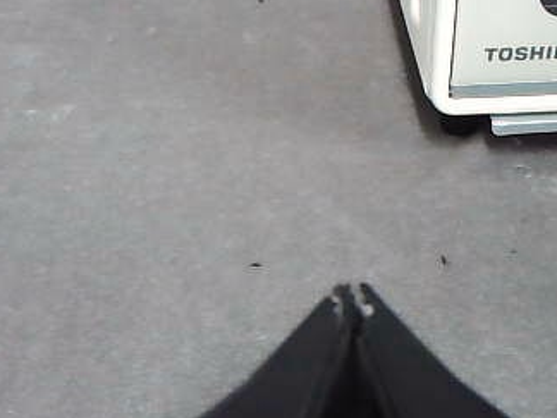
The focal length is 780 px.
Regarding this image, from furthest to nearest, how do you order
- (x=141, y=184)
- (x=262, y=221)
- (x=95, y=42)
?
1. (x=95, y=42)
2. (x=141, y=184)
3. (x=262, y=221)

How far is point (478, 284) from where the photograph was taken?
29.3cm

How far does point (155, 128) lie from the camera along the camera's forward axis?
15.37 inches

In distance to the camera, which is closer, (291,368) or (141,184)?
(291,368)

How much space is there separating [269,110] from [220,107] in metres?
0.025

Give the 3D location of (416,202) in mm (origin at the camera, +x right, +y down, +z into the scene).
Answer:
(60, -3, 334)

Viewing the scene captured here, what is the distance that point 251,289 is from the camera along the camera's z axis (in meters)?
0.301

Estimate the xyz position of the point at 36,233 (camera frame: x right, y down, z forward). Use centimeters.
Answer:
(-9.8, 0.9, 33.4)

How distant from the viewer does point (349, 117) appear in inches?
15.24

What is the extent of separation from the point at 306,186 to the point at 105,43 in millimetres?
183

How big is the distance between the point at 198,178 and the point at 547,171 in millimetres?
158

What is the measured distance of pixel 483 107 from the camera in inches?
13.14

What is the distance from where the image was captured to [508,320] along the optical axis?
0.915 feet

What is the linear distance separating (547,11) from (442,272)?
0.377ft

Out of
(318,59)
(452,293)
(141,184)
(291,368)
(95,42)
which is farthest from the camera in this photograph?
(95,42)

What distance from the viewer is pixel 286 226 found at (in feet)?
1.076

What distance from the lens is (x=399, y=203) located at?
0.334 meters

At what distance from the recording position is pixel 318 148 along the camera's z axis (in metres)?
0.368

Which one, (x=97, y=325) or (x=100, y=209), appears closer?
(x=97, y=325)

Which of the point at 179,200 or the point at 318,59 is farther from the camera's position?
the point at 318,59

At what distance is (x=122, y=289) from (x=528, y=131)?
0.611 ft

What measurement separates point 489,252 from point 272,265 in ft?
0.283

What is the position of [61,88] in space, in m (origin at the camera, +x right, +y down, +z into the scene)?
(-0.115, -0.064, 0.423)
